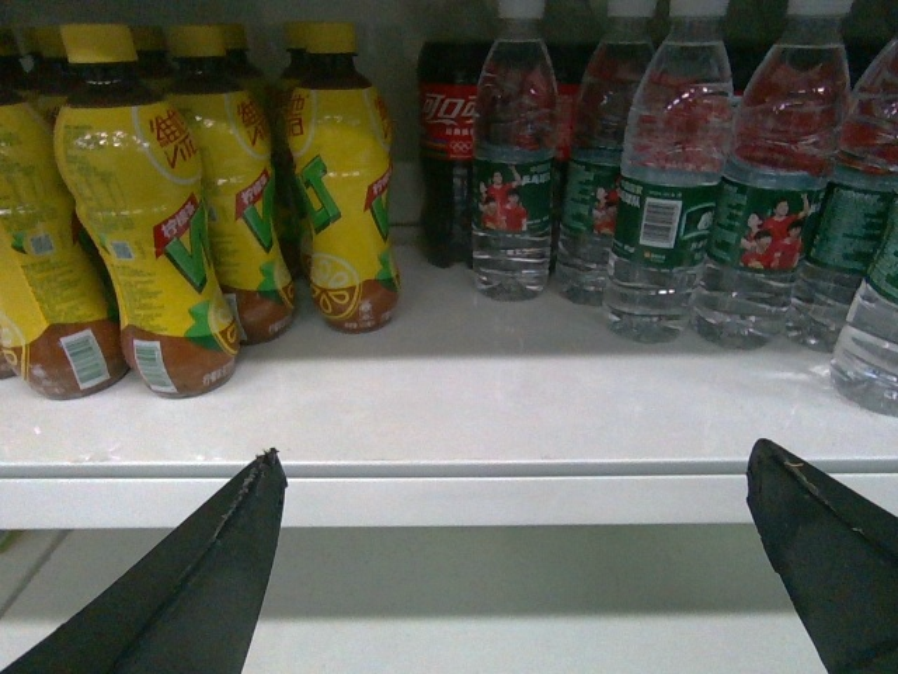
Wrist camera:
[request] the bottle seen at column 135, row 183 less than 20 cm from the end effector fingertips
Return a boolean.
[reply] false
